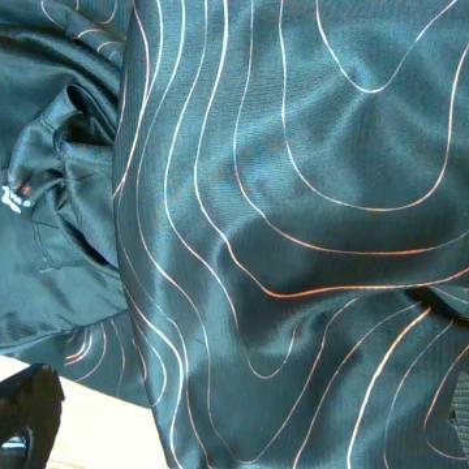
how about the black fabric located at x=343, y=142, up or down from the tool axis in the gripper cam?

up

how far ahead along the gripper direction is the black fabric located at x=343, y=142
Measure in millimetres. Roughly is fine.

around 60 millimeters

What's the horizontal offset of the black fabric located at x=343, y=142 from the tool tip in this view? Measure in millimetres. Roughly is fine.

right by 27 millimeters

